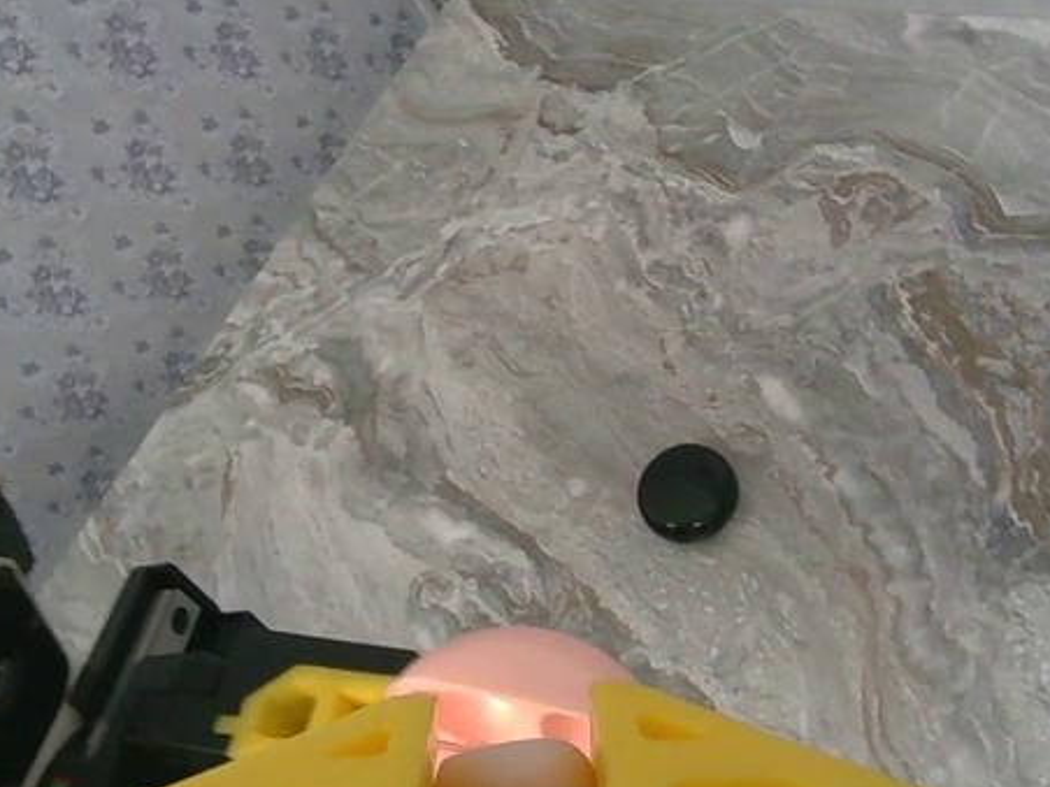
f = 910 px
[request] If the fingers spread to 0.09 metres, is the round black disc too wide for them?
[reply] no
[request] which direction does the round black disc have to move sideways to be centered in the pic?
[reply] left
